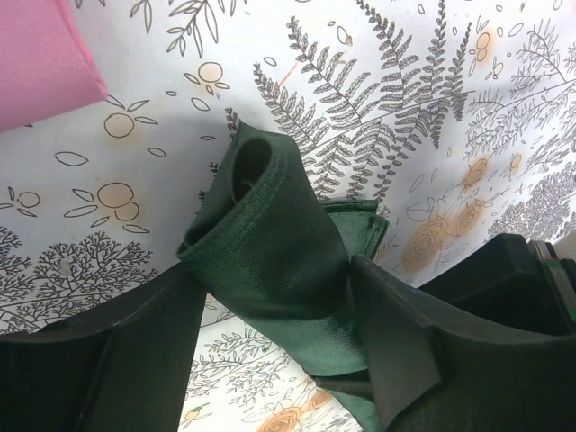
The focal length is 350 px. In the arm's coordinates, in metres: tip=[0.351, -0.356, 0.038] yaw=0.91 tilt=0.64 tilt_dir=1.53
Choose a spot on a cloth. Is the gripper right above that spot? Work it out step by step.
Cloth: at (50, 76)
Where the gripper would land: (277, 261)
Offset right in the picture ≈ -0.062 m
Offset up in the picture ≈ 0.078 m
Picture right, in the arm's axes = (cos(yaw), sin(yaw)) = (cos(0.91), sin(0.91)) = (0.614, 0.790)
Picture up, in the arm's axes = (-sin(yaw), cos(yaw)) = (-0.790, 0.614)
Move = offset right × picture right + offset up × picture up = -0.062 × (0.614, 0.790) + 0.078 × (-0.790, 0.614) = (-0.100, -0.001) m
Goal = tip + move = (0.351, -0.356) + (-0.100, -0.001) = (0.251, -0.357) m
Distance to move = √((-0.100)² + (-0.001)²) = 0.100 m
Lined up (within 0.02 m)? 0.100 ≥ 0.02, so no
